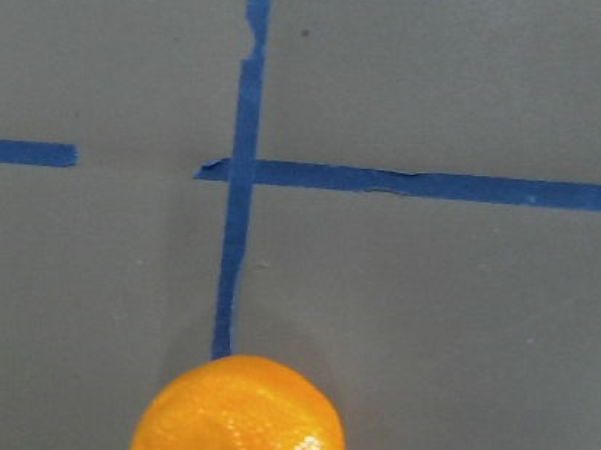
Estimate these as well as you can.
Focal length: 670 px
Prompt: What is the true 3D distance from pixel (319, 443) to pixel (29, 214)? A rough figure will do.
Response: roughly 6 inches

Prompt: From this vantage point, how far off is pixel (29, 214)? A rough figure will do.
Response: roughly 12 inches

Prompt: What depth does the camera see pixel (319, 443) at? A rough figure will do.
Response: roughly 9 inches

